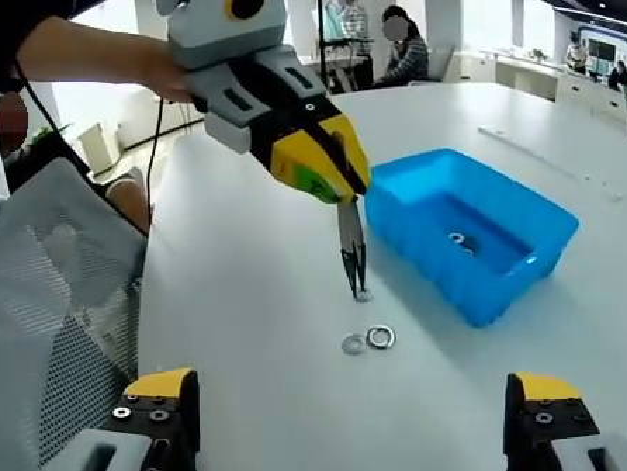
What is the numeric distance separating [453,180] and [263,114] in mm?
223

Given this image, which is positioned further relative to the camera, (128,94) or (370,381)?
(128,94)

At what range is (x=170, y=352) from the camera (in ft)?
0.640

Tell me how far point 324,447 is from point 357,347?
0.069 metres

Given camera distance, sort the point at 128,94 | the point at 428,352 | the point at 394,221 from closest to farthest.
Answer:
the point at 428,352, the point at 394,221, the point at 128,94

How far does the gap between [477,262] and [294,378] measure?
132 millimetres

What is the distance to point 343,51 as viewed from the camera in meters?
1.973

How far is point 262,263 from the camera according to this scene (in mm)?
261

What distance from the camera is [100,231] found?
0.894 ft

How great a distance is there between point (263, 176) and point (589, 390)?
427 millimetres

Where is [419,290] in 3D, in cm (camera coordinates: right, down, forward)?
(7.8, 4.1, 20.9)

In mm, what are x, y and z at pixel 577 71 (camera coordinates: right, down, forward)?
(3940, -2669, 2677)

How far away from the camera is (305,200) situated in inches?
13.26

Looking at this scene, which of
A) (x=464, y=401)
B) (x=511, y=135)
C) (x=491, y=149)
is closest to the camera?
(x=464, y=401)

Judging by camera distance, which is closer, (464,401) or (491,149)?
(464,401)

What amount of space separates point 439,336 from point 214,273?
19.5cm

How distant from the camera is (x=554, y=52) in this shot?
3.418m

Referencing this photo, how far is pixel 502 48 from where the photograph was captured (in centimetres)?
364.9

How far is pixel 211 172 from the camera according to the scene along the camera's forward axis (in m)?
0.455

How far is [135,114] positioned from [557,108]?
182.41 inches

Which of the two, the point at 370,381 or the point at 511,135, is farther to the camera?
the point at 511,135

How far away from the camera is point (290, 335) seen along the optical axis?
197 millimetres

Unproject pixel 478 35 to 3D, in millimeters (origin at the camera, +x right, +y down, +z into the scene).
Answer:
(2496, -3272, 3420)
